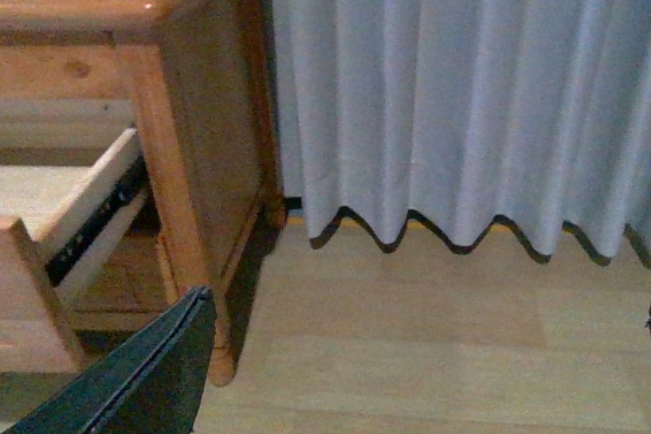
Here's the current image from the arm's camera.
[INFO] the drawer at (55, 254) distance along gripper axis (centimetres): 25
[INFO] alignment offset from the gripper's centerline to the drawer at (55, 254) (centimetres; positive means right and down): (-26, 18)
